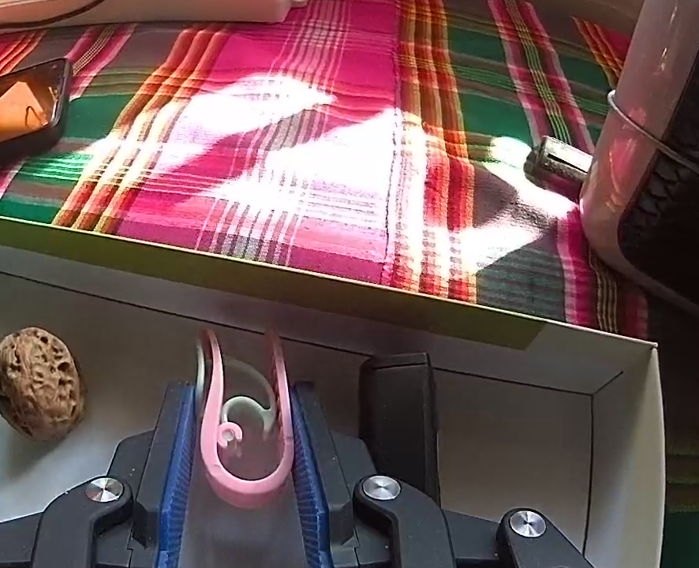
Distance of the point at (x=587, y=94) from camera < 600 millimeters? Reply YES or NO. YES
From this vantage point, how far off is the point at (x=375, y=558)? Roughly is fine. The point at (x=375, y=558) sits about 3 inches away.
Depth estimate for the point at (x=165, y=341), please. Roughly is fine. I'd estimate 5 inches.
